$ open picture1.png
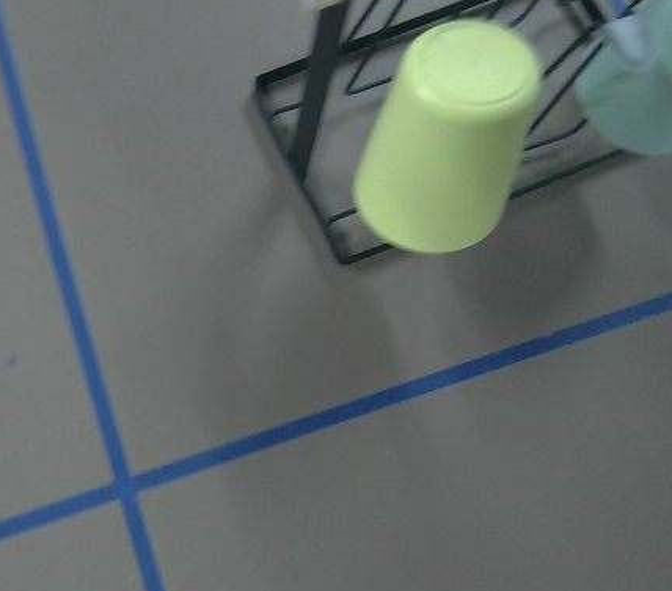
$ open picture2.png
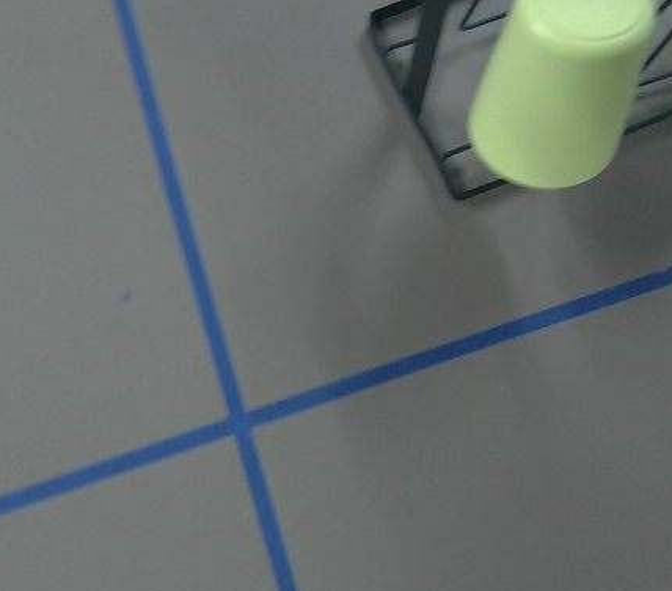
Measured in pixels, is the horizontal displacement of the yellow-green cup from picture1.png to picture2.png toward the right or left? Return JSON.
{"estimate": "right"}
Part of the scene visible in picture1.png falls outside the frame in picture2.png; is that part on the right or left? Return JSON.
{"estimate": "right"}
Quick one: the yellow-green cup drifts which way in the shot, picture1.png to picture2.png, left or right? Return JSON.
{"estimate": "right"}
